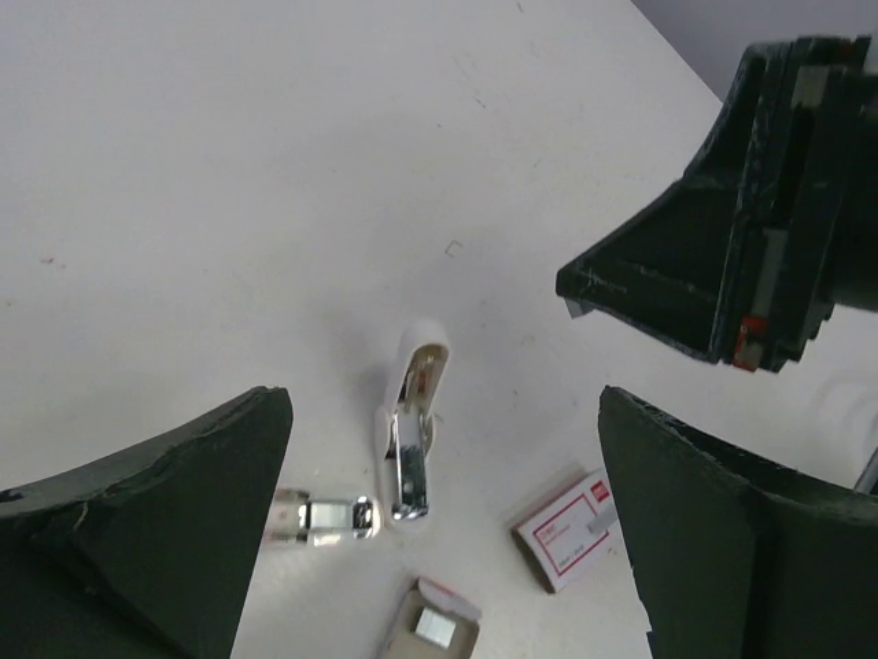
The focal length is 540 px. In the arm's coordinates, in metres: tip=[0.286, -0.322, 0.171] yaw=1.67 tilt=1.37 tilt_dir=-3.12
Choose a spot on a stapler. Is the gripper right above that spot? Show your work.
Stapler: at (413, 442)
Spot straight below the gripper: (338, 497)
Gap right in the picture ≈ 0.033 m
Gap up in the picture ≈ 0.028 m
Picture right, in the arm's axes = (cos(yaw), sin(yaw)) = (cos(1.67), sin(1.67)) = (-0.099, 0.995)
Picture up, in the arm's axes = (-sin(yaw), cos(yaw)) = (-0.995, -0.099)
Move = gap right · picture right + gap up · picture up = 0.033 · (-0.099, 0.995) + 0.028 · (-0.995, -0.099) = (-0.031, 0.030) m
Goal = tip + move = (0.286, -0.322) + (-0.031, 0.030) = (0.255, -0.292) m
Length of the move = √((-0.031)² + 0.030²) = 0.043 m
Lined up (within 0.02 m)? 0.043 ≥ 0.02, so no
